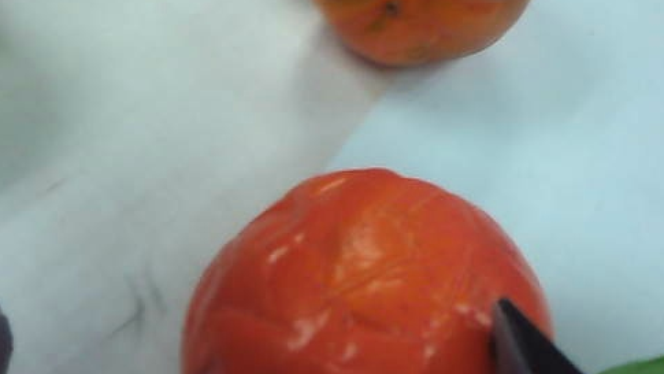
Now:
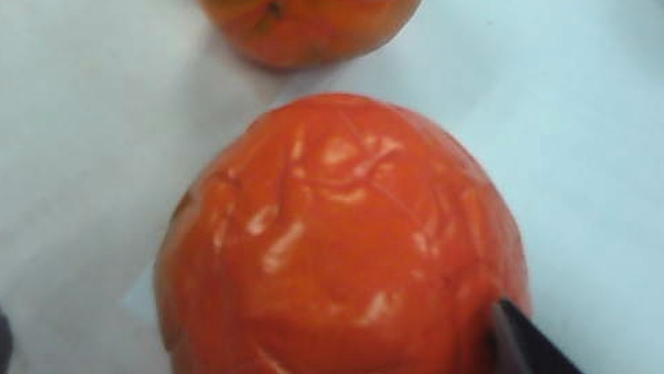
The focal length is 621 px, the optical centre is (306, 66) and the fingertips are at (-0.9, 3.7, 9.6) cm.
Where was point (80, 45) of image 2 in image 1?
[205, 40]
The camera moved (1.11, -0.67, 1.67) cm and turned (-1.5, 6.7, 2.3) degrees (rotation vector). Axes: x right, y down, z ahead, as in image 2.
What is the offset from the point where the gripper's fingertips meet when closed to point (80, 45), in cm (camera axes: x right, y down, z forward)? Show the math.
In image 1: (205, 40)
Lens distortion: small
Without the rotation = (205, 40) rotated by (1.5, -6.7, -2.3) degrees = (127, 28)
Parallax in x = 127 - 80 = 47 px
Pixels from centre = 127 - 306 = -179 px
Depth = (focal length * move right - pixels from centre * move ahead) / parallax = (621 * 1.11 - (-179) * 1.67) / 47 = (689.31 - (-298.93)) / 47 = 988.24 / 47 = 21.0 cm
Right of the camera = (x - centre x) * depth / focal length = (80 - 306) * 21.0 / 621 = -7.6 cm
Down from the camera = (y - centre y) * depth / focal length = (45 - 66) * 21.0 / 621 = -0.7 cm
From the fingertips = (right, down, depth) - fingertips = (-7.6, -0.7, 21.0) - (-0.9, 3.7, 9.6) = (-6.7, -4.4, 11.4) cm
Between the fingers? no
